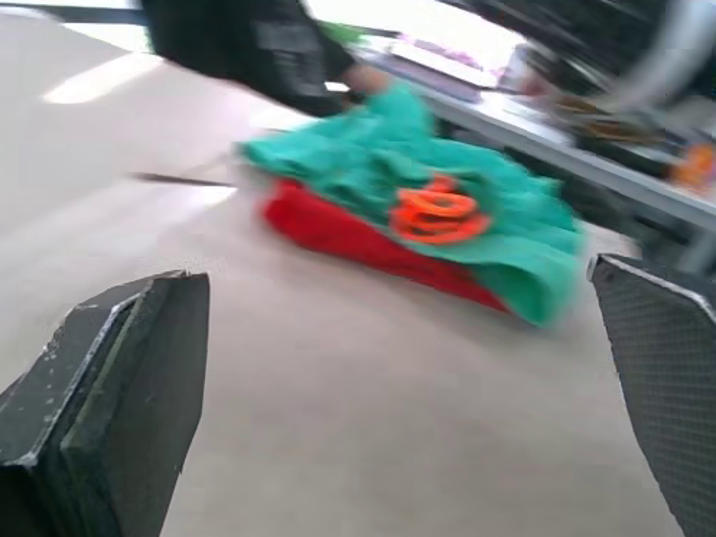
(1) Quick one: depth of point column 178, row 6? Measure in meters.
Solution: About 0.873 metres.
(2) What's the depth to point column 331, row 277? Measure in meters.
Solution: About 0.351 metres.
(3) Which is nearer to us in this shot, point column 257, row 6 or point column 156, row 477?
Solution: Point column 156, row 477.
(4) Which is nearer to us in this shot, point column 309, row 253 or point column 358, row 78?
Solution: Point column 309, row 253.
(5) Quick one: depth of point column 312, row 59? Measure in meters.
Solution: About 0.902 metres.
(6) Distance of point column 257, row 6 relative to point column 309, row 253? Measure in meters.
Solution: About 0.656 metres.
